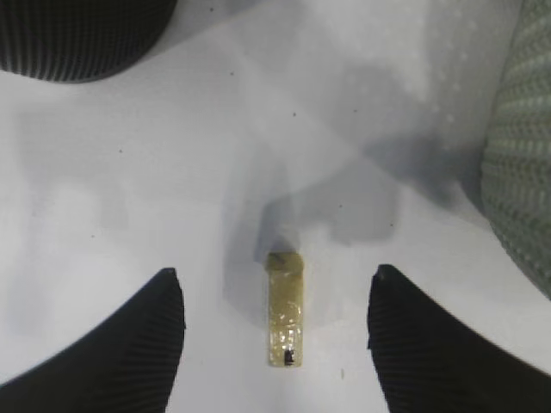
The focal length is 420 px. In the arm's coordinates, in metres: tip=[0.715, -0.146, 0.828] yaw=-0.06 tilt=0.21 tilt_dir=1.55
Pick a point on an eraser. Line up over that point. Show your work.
Eraser: at (286, 310)
Where the gripper would land: (272, 246)
Gap right in the image ≈ 0.005 m
Gap up in the image ≈ -0.016 m
Image right, in the arm's axes = (cos(yaw), sin(yaw)) = (cos(-0.06), sin(-0.06)) = (0.998, -0.060)
Image up, in the arm's axes = (-sin(yaw), cos(yaw)) = (0.060, 0.998)
Move = gap right · image right + gap up · image up = 0.005 · (0.998, -0.060) + (-0.016) · (0.060, 0.998) = (0.004, -0.016) m
Goal = tip + move = (0.715, -0.146) + (0.004, -0.016) = (0.719, -0.162) m
Distance to move = √(0.004² + (-0.016)²) = 0.016 m
Lined up to begin with (within 0.02 m)? 0.016 < 0.02, so yes
